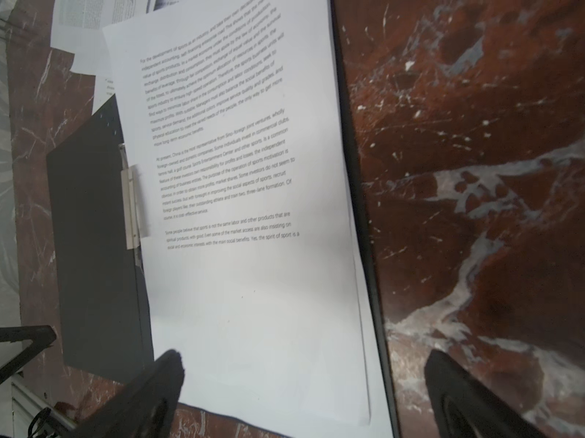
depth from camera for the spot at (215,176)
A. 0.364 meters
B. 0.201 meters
B. 0.201 meters
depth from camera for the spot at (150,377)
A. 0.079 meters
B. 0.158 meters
A. 0.079 meters
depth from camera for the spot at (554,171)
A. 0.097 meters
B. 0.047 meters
A. 0.097 meters
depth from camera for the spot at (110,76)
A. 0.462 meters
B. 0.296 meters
B. 0.296 meters
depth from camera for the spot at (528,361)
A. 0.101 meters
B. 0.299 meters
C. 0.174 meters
A. 0.101 meters
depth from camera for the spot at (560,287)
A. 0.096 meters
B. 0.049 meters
A. 0.096 meters
